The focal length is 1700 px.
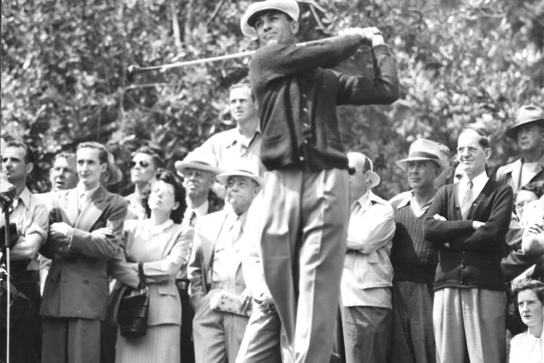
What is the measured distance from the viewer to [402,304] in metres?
14.4

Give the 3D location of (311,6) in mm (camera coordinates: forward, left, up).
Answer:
(22300, -523, 2302)

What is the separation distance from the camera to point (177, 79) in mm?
23145

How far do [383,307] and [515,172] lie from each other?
2916 millimetres

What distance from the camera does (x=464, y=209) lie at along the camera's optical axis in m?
13.9

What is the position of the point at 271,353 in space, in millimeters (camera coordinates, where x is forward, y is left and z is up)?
(12654, 7, -1282)

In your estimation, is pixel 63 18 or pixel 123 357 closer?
pixel 123 357

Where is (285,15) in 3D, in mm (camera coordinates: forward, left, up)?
(10474, -82, 1025)

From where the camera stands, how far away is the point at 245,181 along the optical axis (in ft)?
49.0

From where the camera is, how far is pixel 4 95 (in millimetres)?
21664

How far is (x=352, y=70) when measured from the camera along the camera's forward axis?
2165 cm

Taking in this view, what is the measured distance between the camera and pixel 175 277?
52.5 ft

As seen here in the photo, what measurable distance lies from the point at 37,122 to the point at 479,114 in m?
6.16

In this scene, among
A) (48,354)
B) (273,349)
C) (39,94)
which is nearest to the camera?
(273,349)

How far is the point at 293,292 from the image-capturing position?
10.1 metres

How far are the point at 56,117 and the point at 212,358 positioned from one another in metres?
8.04

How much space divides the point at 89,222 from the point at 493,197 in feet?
12.5

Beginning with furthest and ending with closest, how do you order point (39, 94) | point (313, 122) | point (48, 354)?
1. point (39, 94)
2. point (48, 354)
3. point (313, 122)

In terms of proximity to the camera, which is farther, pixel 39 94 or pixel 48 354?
pixel 39 94

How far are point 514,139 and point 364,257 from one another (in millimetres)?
3813

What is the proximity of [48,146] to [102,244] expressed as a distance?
22.0ft

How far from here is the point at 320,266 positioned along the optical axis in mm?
9953
